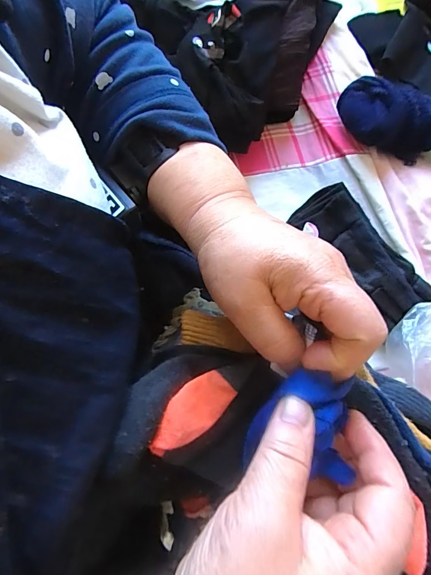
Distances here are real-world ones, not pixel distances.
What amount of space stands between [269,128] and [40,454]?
1.685 ft

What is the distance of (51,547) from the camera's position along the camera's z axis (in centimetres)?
20.3

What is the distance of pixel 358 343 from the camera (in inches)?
7.29

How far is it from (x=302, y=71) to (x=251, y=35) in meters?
0.09

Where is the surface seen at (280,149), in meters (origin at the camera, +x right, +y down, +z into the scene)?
(0.105, -0.224, 0.550)

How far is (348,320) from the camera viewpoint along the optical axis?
7.24 inches

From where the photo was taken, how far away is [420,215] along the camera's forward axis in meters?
0.49

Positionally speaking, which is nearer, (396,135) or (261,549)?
(261,549)

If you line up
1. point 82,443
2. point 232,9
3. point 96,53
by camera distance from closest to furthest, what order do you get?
point 82,443 → point 96,53 → point 232,9

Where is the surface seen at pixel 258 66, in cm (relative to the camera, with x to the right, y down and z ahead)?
(6.1, -31.4, 46.6)

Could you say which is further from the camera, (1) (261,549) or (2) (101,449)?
(2) (101,449)

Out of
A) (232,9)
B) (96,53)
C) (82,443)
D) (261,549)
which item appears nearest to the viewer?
(261,549)

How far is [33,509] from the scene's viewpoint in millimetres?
198

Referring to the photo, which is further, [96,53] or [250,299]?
[96,53]

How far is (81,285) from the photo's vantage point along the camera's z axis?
0.650ft

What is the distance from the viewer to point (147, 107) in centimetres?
24.1

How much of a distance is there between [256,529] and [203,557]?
24 millimetres

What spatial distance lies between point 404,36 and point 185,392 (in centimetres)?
67.6

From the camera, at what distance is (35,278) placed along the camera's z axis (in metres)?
0.18

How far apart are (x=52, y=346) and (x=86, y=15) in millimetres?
218

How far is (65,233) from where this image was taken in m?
0.19

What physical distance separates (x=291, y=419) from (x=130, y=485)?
0.10 metres

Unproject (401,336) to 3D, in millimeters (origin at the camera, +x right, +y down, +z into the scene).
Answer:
(222, 54, 442)
